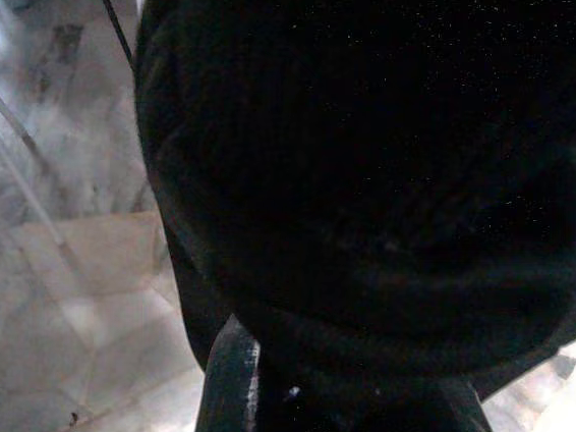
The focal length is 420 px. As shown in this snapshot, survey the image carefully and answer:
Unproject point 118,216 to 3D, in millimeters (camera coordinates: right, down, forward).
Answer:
(-385, 2, 940)

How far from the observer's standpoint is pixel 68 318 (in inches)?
31.97

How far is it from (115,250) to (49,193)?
0.805 feet

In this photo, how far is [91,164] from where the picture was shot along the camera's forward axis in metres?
1.032

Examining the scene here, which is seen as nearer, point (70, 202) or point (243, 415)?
point (243, 415)

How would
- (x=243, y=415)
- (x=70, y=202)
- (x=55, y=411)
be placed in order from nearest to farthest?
(x=243, y=415) < (x=55, y=411) < (x=70, y=202)

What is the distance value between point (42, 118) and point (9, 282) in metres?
0.498

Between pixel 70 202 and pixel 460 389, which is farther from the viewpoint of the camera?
pixel 70 202

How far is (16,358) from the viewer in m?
0.774

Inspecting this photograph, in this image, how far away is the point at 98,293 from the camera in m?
0.839

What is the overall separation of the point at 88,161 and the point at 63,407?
57.7cm

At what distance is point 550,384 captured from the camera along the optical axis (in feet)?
2.435

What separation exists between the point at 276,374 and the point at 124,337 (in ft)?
2.703

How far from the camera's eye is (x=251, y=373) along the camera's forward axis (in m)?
0.059

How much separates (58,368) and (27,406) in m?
0.073

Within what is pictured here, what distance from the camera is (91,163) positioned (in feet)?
3.386

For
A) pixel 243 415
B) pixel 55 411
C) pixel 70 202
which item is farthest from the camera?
pixel 70 202

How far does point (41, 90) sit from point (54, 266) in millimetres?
613

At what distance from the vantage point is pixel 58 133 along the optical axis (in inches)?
43.13

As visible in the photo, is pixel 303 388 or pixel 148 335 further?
pixel 148 335

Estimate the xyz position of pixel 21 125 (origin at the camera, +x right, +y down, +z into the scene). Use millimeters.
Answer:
(-712, -240, 1111)

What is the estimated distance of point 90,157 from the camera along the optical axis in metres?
1.046

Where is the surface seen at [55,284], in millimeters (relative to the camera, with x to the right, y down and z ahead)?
(-480, 142, 850)
